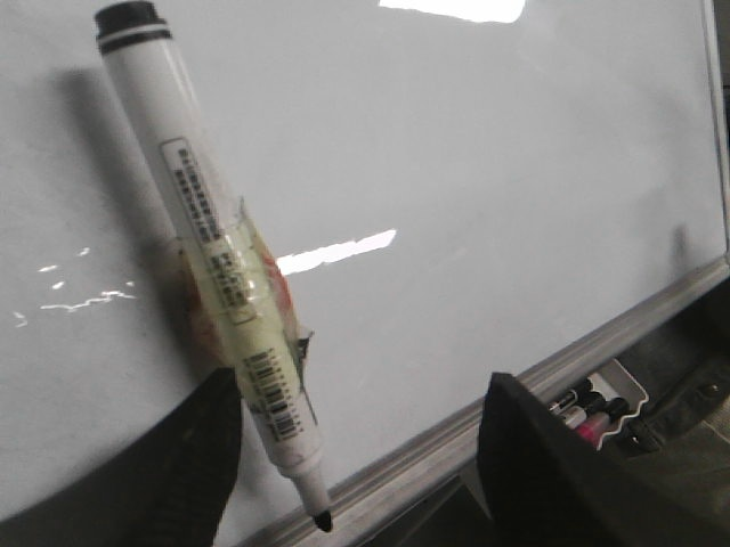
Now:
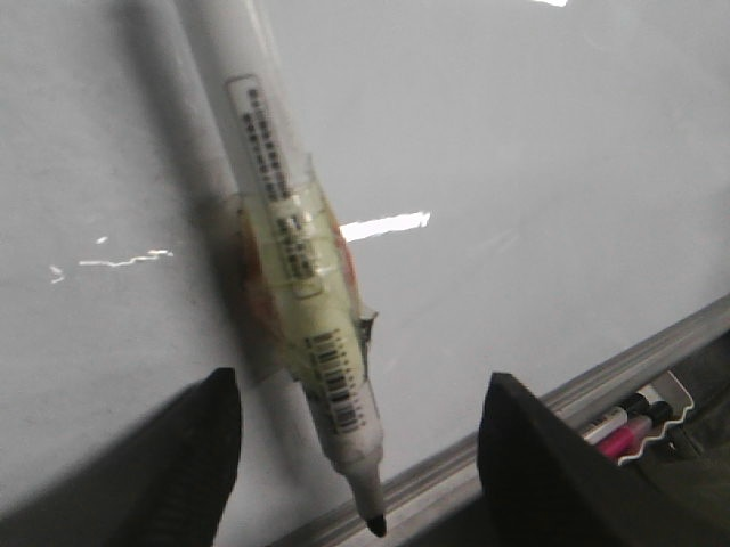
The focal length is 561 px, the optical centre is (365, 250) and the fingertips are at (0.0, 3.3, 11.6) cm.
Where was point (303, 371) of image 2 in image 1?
[245, 388]
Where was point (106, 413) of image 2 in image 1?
[70, 438]
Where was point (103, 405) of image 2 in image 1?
[67, 431]
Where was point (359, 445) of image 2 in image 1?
[299, 449]
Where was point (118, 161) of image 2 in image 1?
[70, 216]
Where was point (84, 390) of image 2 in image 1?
[49, 419]
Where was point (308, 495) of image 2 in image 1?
[263, 501]
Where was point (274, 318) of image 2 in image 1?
[216, 343]
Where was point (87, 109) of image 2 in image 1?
[41, 174]
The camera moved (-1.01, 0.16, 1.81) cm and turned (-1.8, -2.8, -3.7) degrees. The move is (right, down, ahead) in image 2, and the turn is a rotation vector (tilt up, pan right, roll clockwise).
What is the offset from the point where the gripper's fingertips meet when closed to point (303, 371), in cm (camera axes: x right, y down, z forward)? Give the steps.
Same point in image 1: (245, 388)
Lens distortion: small
Corrected for the turn = (245, 388) rotated by (1.8, 2.8, 3.7) degrees = (266, 361)
Shift in x = 266 - 303 = -37 px
Pixels from centre = 266 - 365 = -99 px
Depth = (focal length · move right - pixels from centre · move ahead) / shift = (561 · (-1.01) - (-99) · 1.81) / (-37) = (-566.61 - (-179.19)) / (-37) = -387.42 / (-37) = 10.5 cm
Right of the camera = (x - centre x) · depth / focal length = (303 - 365) · 10.5 / 561 = -1.2 cm
Down from the camera = (y - centre y) · depth / focal length = (371 - 250) · 10.5 / 561 = 2.3 cm
Offset = (right, down, depth) - fingertips = (-1.2, 2.3, 10.5) - (0.0, 3.3, 11.6) = (-1.2, -1.0, -1.1) cm
Would the fingertips close on that exact spot? maybe
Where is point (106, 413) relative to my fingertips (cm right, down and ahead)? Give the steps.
Same point in image 1: (70, 438)
Lens distortion: small
Corrected for the turn = (70, 438) rotated by (1.8, 2.8, 3.7) degrees = (96, 396)
Shift in y = 396 - 413 = -17 px
Pixels from centre = 396 - 250 = 146 px
Depth = (focal length · move down - pixels from centre · move ahead) / shift = (561 · 0.16 - 146 · 1.81) / (-17) = (89.76 - 264.26) / (-17) = -174.5 / (-17) = 10.3 cm
Right of the camera = (x - centre x) · depth / focal length = (106 - 365) · 10.3 / 561 = -4.8 cm
Down from the camera = (y - centre y) · depth / focal length = (413 - 250) · 10.3 / 561 = 3.0 cm
Offset = (right, down, depth) - fingertips = (-4.8, 3.0, 10.3) - (0.0, 3.3, 11.6) = (-4.8, -0.3, -1.3) cm
Would the fingertips close on that exact spot? maybe
